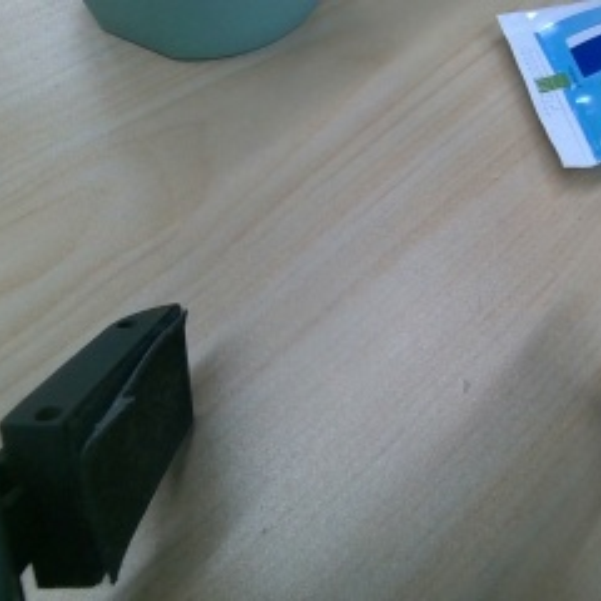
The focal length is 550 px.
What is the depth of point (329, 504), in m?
0.097
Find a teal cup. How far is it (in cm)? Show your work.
Pixel: (194, 31)
Edges: (108, 30), (289, 30)
Apparent size = 289 - 108 = 181 px
True size ≈ 5.1 cm
Distance = focal length · true size / apparent size = 550 · 5.1 / 181 = 15.5 cm
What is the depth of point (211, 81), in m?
0.148
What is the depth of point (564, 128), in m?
0.133
